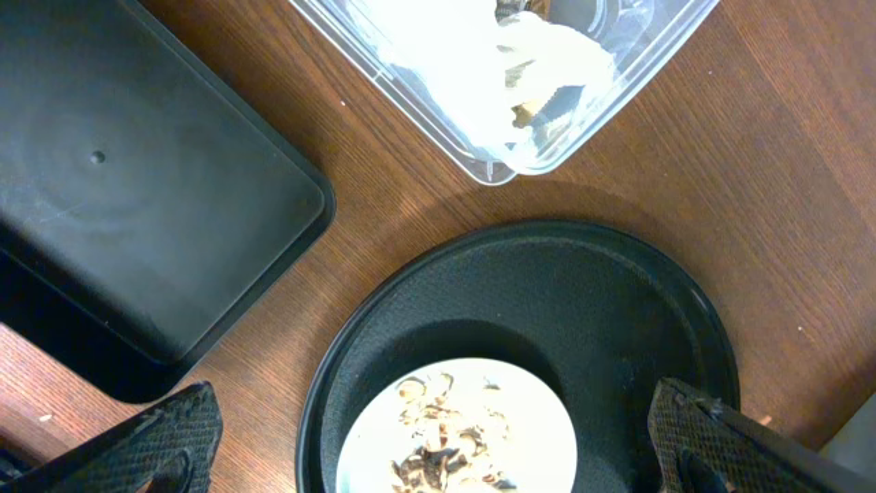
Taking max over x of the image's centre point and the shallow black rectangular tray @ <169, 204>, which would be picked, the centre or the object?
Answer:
the centre
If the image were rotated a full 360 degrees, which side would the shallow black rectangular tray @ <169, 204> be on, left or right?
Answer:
left
